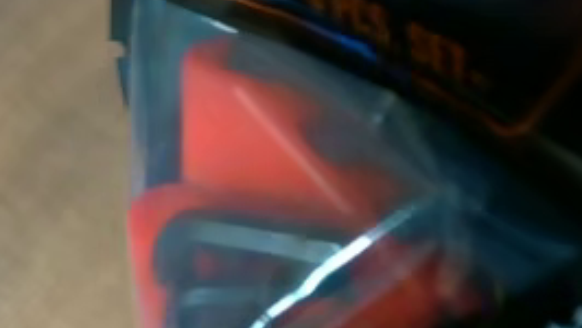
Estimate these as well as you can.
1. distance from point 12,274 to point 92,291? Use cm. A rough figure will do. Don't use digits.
two centimetres
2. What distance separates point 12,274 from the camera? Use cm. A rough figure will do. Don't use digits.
seventeen centimetres
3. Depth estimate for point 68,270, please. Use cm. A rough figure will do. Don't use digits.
eighteen centimetres
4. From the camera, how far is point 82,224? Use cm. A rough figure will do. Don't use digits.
eighteen centimetres
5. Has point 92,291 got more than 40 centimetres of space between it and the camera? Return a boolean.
false
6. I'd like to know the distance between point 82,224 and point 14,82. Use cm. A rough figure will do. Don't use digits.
four centimetres
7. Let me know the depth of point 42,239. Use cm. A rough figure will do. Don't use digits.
eighteen centimetres
